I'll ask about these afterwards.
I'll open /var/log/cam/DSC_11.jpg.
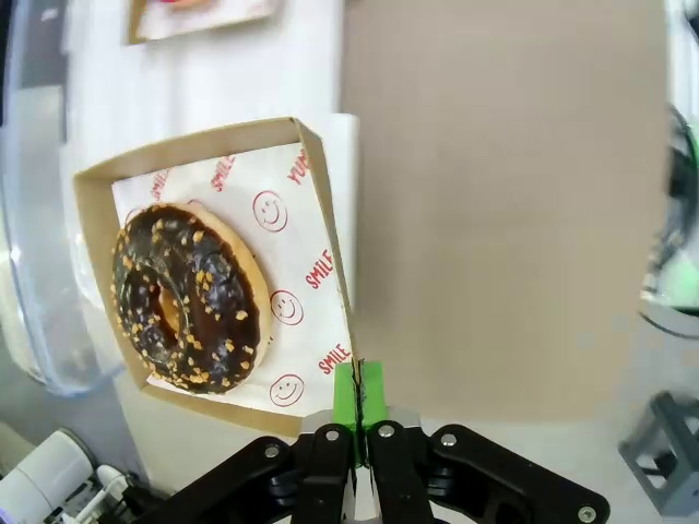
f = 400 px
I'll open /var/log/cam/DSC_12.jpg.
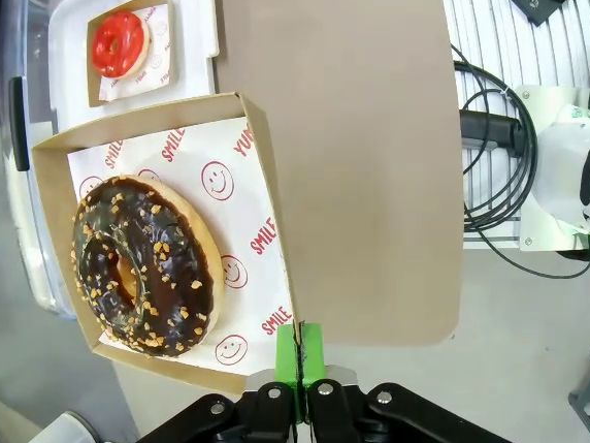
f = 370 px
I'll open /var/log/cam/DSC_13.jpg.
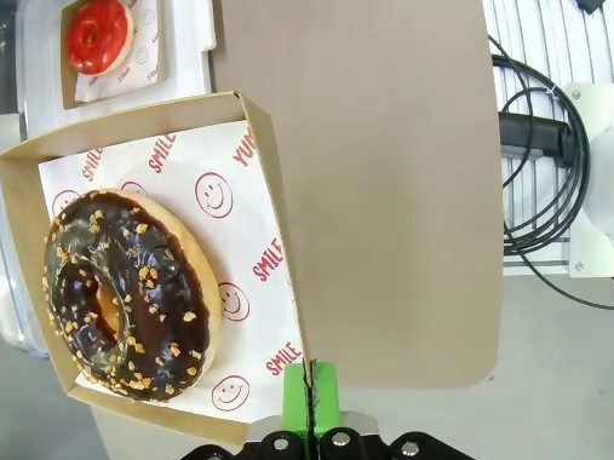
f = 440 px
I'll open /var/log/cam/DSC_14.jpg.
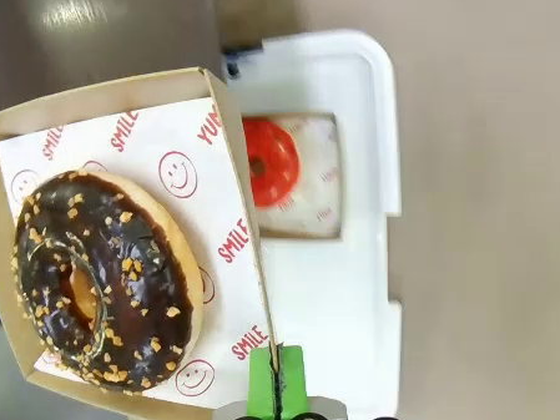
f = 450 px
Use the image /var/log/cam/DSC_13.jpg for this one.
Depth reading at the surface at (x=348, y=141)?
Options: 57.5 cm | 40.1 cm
40.1 cm
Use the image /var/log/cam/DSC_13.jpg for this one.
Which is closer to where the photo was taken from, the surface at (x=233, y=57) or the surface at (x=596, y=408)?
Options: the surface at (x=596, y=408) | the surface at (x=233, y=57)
the surface at (x=233, y=57)
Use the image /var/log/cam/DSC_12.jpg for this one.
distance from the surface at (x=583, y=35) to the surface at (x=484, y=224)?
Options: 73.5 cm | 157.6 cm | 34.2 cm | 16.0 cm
34.2 cm
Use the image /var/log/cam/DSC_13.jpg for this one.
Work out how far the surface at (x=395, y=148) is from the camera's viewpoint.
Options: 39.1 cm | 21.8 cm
39.1 cm
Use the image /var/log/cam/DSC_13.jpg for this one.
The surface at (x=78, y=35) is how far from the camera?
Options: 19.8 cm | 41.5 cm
41.5 cm
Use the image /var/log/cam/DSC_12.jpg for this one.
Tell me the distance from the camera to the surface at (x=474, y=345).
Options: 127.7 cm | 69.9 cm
127.7 cm
